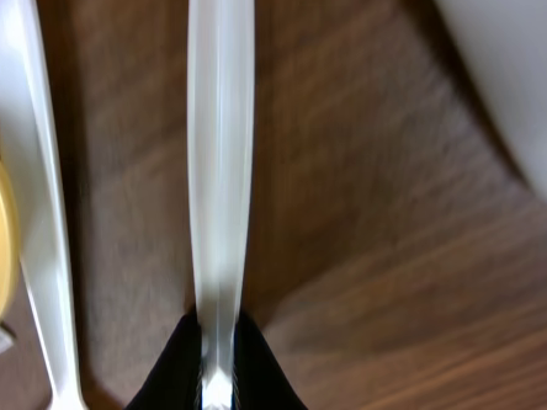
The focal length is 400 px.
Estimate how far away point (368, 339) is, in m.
0.096
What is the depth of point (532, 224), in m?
0.080
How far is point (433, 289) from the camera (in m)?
0.089
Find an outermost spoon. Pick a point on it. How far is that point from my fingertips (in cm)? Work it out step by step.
Where the fingertips would meet: at (216, 333), depth ≈ 9.5 cm
Outermost spoon: at (222, 53), depth ≈ 6.5 cm
Ahead = object depth - fingertip depth = 6.5 - 9.5 = -3.0 cm
Right of the fingertips ≈ 0.1 cm
Down from the fingertips ≈ -5.7 cm
Straight-line distance = √(ahead² + right² + down²) = √((-3.0)² + 0.1² + (-5.7)²) = 6.4 cm
